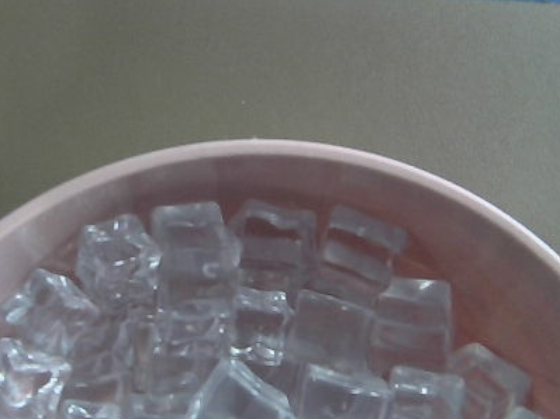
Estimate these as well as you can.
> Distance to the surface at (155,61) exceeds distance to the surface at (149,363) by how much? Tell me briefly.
1.8 in behind.
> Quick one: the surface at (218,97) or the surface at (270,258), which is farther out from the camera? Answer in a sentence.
The surface at (218,97) sits farther back.
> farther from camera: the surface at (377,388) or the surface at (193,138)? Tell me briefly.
Farther: the surface at (193,138)
